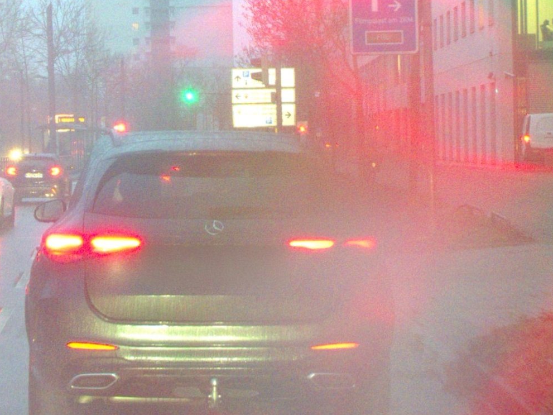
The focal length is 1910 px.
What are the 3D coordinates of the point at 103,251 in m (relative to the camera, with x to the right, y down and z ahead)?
(-0.79, 0.20, 8.75)

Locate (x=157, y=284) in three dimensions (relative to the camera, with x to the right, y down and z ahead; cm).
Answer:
(-55, 35, 878)

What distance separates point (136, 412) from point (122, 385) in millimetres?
146

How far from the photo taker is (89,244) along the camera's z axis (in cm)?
876

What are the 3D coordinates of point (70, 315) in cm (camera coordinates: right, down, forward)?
(-95, 49, 878)

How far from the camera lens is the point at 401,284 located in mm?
8831

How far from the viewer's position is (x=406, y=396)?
881cm

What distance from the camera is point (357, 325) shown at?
8.80 meters

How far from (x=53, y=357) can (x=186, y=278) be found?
0.71m

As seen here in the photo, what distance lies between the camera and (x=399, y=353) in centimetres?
882

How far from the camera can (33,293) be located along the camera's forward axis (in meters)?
8.72

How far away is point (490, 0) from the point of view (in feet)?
246

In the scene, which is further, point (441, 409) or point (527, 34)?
point (527, 34)

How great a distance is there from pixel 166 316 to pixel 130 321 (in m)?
0.17

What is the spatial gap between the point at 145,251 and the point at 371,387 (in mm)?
1216

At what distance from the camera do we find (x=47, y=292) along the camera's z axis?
28.7 ft

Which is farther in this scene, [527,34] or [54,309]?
[527,34]

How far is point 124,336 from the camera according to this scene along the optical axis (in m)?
8.79

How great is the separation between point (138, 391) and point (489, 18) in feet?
221

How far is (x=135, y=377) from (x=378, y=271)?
1239 millimetres
